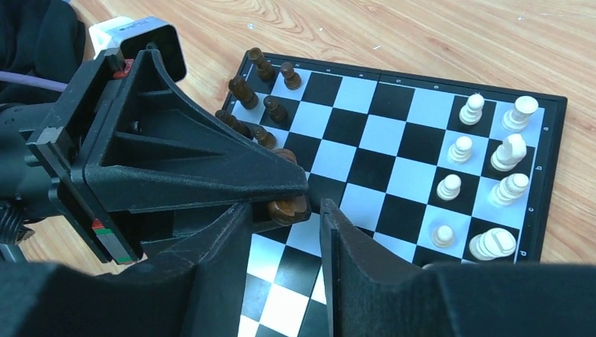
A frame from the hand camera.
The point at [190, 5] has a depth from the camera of 0.412 m.
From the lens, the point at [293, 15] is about 0.364 m away.
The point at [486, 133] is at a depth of 0.258 m.
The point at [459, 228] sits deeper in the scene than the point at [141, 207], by 0.112 m.
